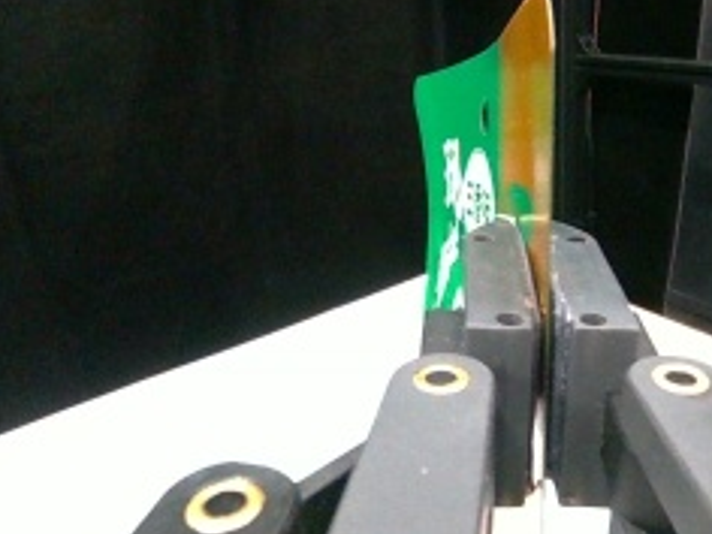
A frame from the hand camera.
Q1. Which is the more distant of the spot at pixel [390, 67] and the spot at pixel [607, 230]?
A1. Of the two, the spot at pixel [390, 67] and the spot at pixel [607, 230], the farther is the spot at pixel [607, 230].

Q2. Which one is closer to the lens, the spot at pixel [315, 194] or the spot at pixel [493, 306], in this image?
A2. The nearer to the camera, of the spot at pixel [315, 194] and the spot at pixel [493, 306], is the spot at pixel [493, 306].

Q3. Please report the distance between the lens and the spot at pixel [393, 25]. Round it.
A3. The camera sees the spot at pixel [393, 25] at a depth of 47 inches.

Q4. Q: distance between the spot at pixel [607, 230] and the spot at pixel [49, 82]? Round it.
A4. The estimated distance from the spot at pixel [49, 82] to the spot at pixel [607, 230] is 43 inches.

